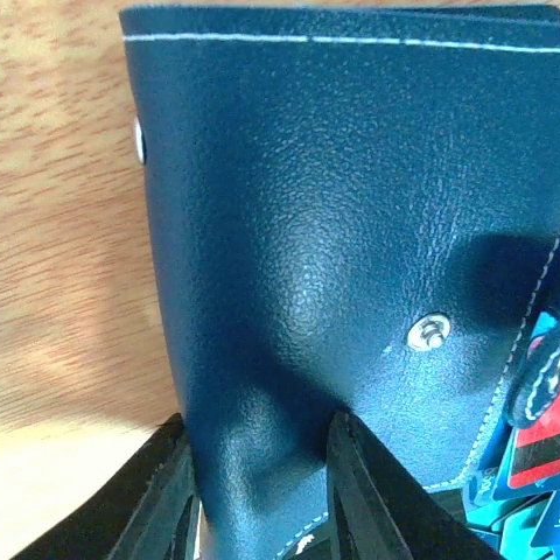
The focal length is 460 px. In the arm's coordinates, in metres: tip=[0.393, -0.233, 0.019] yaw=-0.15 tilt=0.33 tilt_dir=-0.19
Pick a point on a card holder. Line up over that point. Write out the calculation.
Card holder: at (358, 233)
Spot straight below the gripper: (264, 438)
Offset right in the image ≈ 0.012 m
Offset up in the image ≈ 0.048 m
Image right, in the arm's axes = (cos(yaw), sin(yaw)) = (cos(-0.15), sin(-0.15)) = (0.989, -0.149)
Image up, in the arm's axes = (-sin(yaw), cos(yaw)) = (0.149, 0.989)
Move = offset right × image right + offset up × image up = 0.012 × (0.989, -0.149) + 0.048 × (0.149, 0.989) = (0.019, 0.046) m
Target = tip + move = (0.393, -0.233) + (0.019, 0.046) = (0.412, -0.187) m
Length of the move = √(0.019² + 0.046²) = 0.050 m
Lined up to begin with (within 0.02 m)? 0.050 ≥ 0.02, so no
